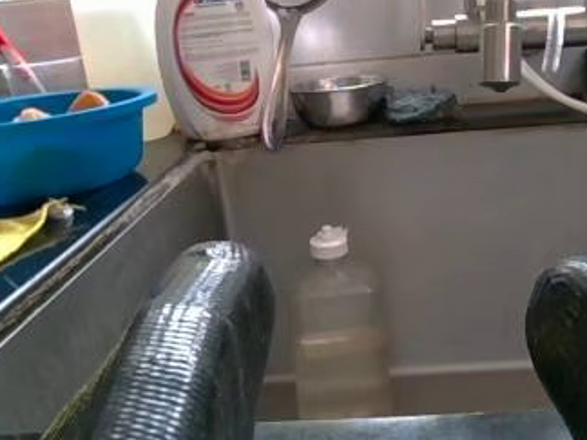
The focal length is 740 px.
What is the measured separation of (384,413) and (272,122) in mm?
249

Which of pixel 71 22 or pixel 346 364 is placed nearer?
pixel 346 364

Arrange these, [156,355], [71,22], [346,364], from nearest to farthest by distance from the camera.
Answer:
[156,355] < [346,364] < [71,22]

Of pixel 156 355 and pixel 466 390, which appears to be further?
pixel 466 390

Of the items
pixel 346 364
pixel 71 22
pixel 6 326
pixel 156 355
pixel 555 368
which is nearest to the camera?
pixel 156 355

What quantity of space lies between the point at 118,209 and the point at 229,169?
0.172 m

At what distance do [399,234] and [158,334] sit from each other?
0.532 metres

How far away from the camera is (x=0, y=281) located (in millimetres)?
335

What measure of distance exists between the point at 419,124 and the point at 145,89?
0.207 m

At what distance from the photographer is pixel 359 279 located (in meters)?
0.554

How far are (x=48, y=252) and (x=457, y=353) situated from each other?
0.377 metres

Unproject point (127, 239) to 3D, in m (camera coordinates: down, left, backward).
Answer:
(0.011, 0.091, -0.417)

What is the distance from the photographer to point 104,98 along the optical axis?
533mm

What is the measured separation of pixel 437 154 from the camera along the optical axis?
1.857ft

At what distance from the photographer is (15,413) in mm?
290

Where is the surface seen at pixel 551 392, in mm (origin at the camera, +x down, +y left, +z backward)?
(24, -36, -99)

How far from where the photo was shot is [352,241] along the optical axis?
1.972ft

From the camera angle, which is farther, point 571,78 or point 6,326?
point 571,78

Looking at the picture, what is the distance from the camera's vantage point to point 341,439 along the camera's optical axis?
0.182 metres

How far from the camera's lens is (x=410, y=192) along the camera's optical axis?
1.906 feet

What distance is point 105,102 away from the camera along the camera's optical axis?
20.85 inches

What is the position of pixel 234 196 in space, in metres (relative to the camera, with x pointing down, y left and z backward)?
(-0.019, 0.047, -0.602)

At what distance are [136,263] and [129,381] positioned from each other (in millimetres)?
366
